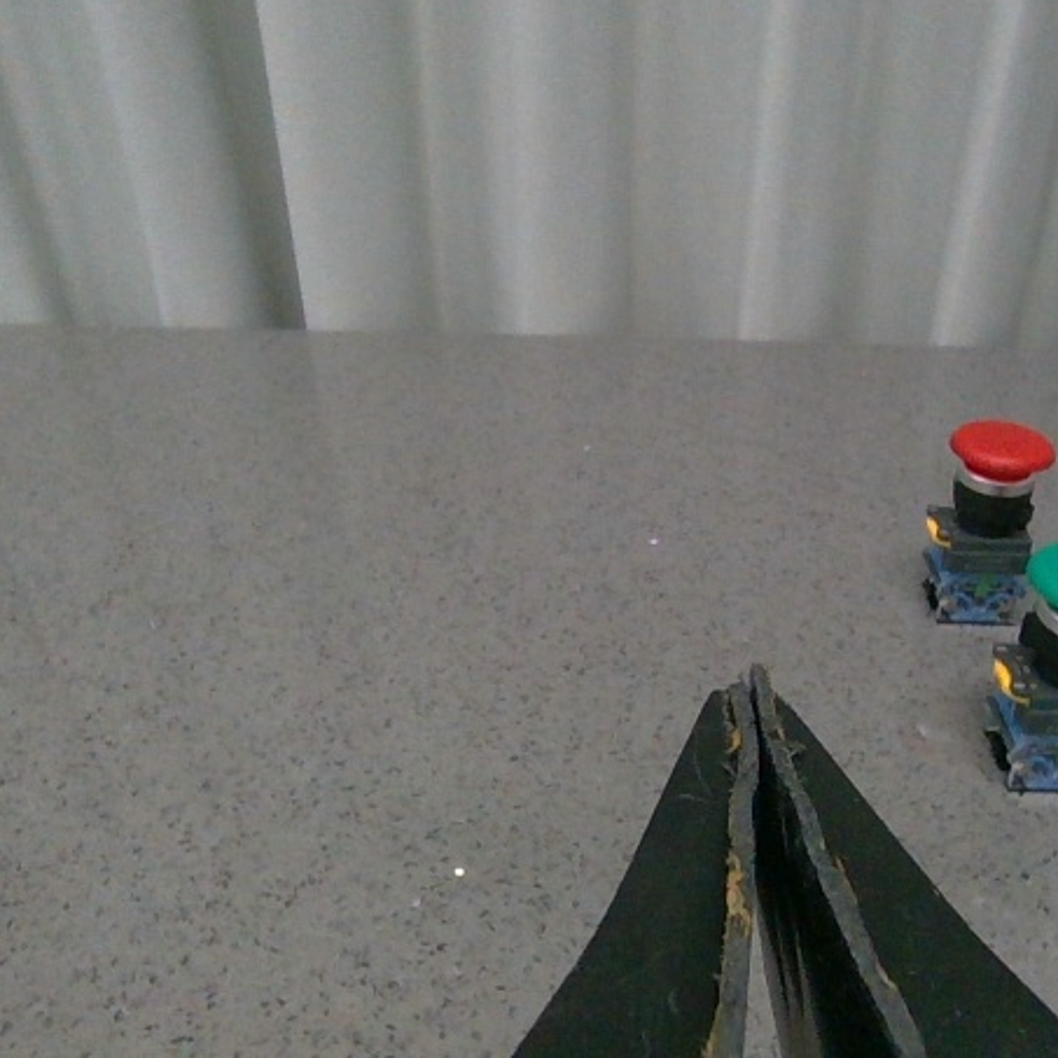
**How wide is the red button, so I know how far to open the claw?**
3.5 centimetres.

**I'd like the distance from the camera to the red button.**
34.3 centimetres.

